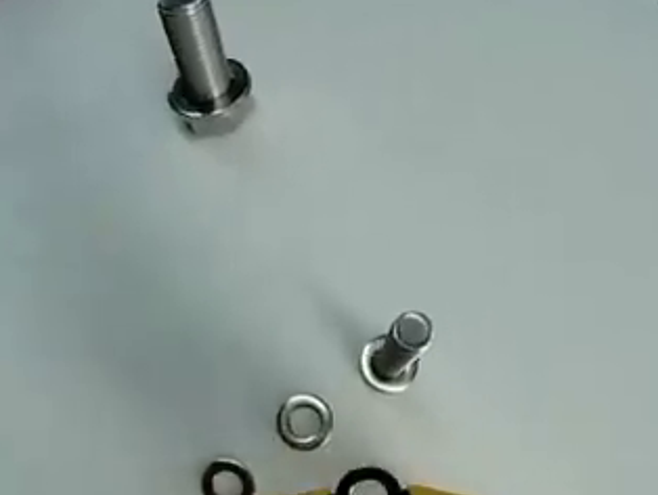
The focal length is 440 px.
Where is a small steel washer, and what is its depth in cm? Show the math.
Pixel: (302, 403)
Edge pixels: (277, 421), (332, 421)
Size in pixels = 332 − 277 = 55 px
Physical size ≈ 1.9 cm
Distance = focal length × physical size / size in pixels = 440 × 1.9 / 55 = 15.2 cm
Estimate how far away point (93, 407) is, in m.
0.146
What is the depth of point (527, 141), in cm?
18.4
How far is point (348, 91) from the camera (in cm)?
18.8
